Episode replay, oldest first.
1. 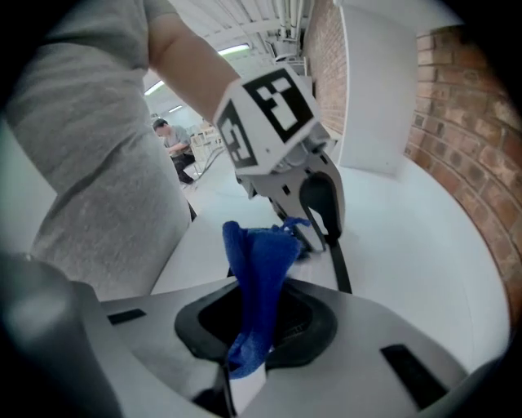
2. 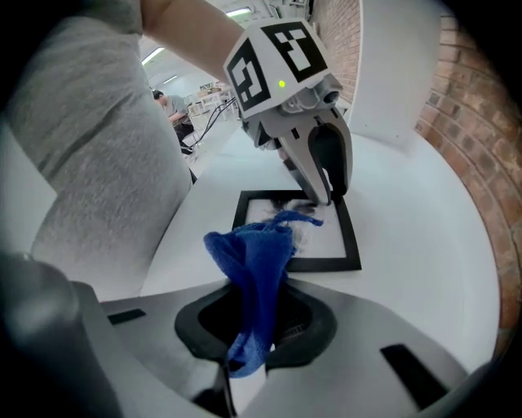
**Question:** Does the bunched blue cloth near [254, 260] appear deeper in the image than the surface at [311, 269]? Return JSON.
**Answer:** {"answer": false}

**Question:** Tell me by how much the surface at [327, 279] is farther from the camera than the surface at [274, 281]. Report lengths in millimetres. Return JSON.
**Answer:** {"answer_mm": 39}

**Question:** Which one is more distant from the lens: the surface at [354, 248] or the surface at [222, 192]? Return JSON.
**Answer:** {"answer": "surface at [222, 192]"}

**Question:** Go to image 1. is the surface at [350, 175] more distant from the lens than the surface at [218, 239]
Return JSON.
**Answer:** {"answer": true}

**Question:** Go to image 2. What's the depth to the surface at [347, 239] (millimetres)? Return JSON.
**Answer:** {"answer_mm": 129}

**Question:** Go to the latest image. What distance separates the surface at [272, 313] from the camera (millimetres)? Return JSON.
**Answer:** {"answer_mm": 69}

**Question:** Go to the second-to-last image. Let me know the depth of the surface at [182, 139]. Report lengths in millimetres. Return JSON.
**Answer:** {"answer_mm": 1400}

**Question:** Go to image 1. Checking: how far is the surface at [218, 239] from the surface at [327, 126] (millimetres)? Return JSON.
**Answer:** {"answer_mm": 1656}

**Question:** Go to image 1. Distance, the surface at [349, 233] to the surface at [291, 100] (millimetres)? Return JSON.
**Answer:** {"answer_mm": 204}

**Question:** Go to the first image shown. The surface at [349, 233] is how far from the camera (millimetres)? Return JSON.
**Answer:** {"answer_mm": 179}

